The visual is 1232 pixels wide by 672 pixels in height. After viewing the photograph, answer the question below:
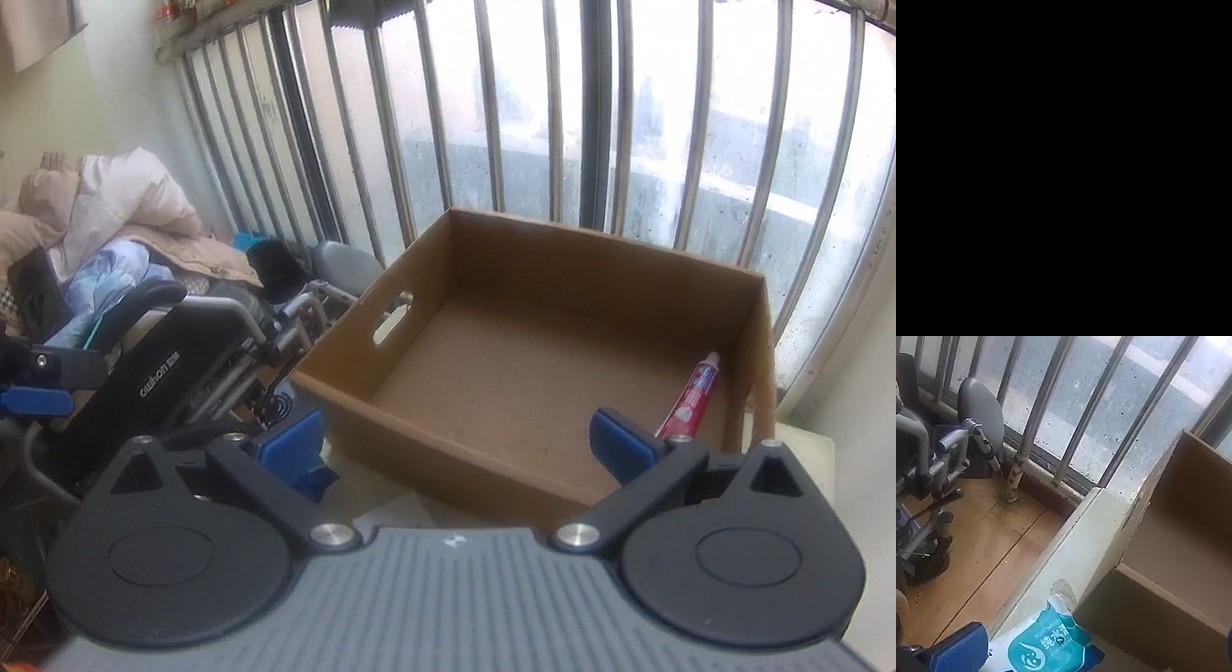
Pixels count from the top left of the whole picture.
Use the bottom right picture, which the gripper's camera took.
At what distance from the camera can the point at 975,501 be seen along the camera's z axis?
111.3 centimetres

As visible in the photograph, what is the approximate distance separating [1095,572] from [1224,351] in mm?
609

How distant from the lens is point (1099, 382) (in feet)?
2.94

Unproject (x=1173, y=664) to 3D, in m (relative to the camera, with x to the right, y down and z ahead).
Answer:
(0.114, 0.172, 0.357)

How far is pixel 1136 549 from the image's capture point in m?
0.51

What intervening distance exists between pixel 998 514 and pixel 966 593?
0.28m

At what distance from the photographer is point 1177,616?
310mm

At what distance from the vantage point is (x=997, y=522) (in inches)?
43.07

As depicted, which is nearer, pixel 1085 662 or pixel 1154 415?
pixel 1085 662

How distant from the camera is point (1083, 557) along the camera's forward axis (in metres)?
0.46

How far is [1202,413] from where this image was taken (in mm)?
825

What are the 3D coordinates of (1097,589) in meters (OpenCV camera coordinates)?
(0.032, 0.080, 0.342)

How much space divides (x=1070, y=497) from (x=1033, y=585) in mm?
693

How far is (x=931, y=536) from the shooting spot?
0.77 meters

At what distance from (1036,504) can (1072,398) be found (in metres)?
0.37

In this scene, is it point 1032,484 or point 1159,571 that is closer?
point 1159,571

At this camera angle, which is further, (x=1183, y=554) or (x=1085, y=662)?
(x=1183, y=554)
